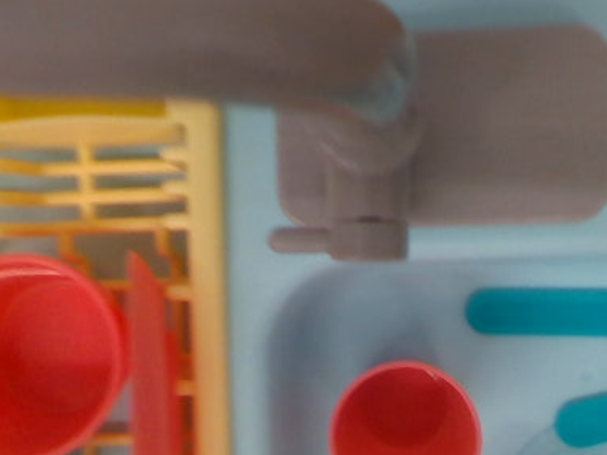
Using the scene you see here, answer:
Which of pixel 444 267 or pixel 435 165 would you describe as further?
pixel 444 267

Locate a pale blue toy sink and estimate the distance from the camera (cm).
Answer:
(299, 355), 29.8 cm

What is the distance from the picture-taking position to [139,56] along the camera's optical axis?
104 millimetres

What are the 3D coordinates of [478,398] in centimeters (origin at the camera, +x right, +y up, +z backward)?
(5.7, -5.5, -31.4)

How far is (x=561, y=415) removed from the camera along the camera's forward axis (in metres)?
0.31

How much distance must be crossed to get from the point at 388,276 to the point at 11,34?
0.22 m

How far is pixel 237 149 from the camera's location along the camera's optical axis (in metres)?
0.26

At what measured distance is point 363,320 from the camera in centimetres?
31.3

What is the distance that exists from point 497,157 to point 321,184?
43 mm

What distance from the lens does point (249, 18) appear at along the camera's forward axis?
11.1 cm

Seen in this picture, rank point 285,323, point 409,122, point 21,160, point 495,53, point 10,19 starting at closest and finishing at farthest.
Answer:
point 10,19 → point 409,122 → point 495,53 → point 285,323 → point 21,160

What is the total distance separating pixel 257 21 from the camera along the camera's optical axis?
0.366 feet

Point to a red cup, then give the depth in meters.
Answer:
(406, 436), 0.313 meters

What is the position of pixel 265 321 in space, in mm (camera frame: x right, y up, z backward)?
(-10, -25, -258)

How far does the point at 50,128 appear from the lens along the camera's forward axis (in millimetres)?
265

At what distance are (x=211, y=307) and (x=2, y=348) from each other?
93 mm

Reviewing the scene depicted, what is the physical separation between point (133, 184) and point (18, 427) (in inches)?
3.12

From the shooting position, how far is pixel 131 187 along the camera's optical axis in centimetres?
29.9
